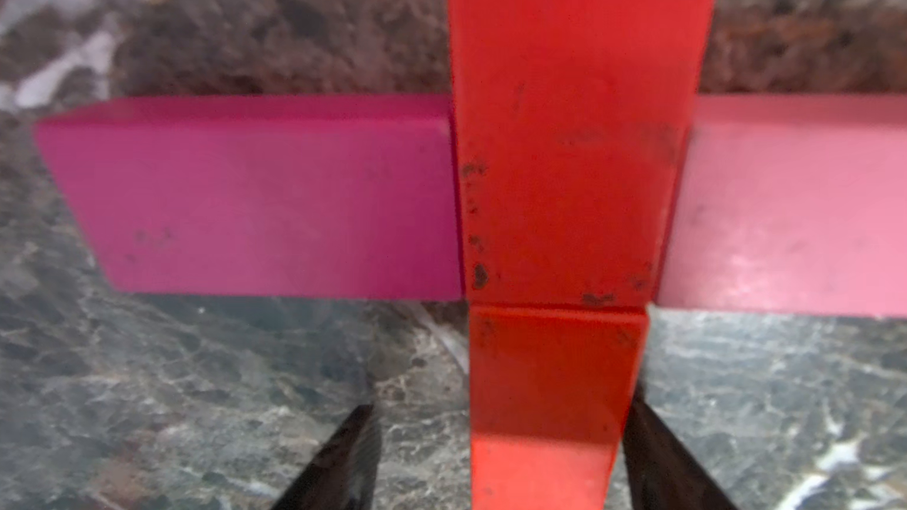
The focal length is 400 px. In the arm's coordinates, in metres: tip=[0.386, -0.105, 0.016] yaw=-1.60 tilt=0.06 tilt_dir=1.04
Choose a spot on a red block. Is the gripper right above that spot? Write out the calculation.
Red block: pixel (554, 362)
Going straight down, the gripper lands at: (499, 424)
Gap right in the image ≈ 0.010 m
Gap up in the image ≈ 0.035 m
Image right, in the arm's axes = (cos(yaw), sin(yaw)) = (cos(-1.60), sin(-1.60)) = (-0.029, -1.000)
Image up, in the arm's axes = (-sin(yaw), cos(yaw)) = (1.000, -0.029)
Move = gap right · image right + gap up · image up = 0.010 · (-0.029, -1.000) + 0.035 · (1.000, -0.029) = (0.035, -0.011) m
Goal = tip + move = (0.386, -0.105) + (0.035, -0.011) = (0.421, -0.116) m
Length of the move = √(0.035² + (-0.011)²) = 0.037 m
Lined up (within 0.02 m)? 0.037 ≥ 0.02, so no
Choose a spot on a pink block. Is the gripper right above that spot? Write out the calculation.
Pink block: pixel (228, 195)
Going straight down, the gripper lands at: (499, 424)
Gap right in the image ≈ -0.039 m
Gap up in the image ≈ 0.063 m
Image right, in the arm's axes = (cos(yaw), sin(yaw)) = (cos(-1.60), sin(-1.60)) = (-0.029, -1.000)
Image up, in the arm's axes = (-sin(yaw), cos(yaw)) = (1.000, -0.029)
Move = gap right · image right + gap up · image up = -0.039 · (-0.029, -1.000) + 0.063 · (1.000, -0.029) = (0.064, 0.037) m
Goal = tip + move = (0.386, -0.105) + (0.064, 0.037) = (0.450, -0.068) m
Length of the move = √(0.064² + 0.037²) = 0.074 m
Lined up (within 0.02 m)? 0.074 ≥ 0.02, so no
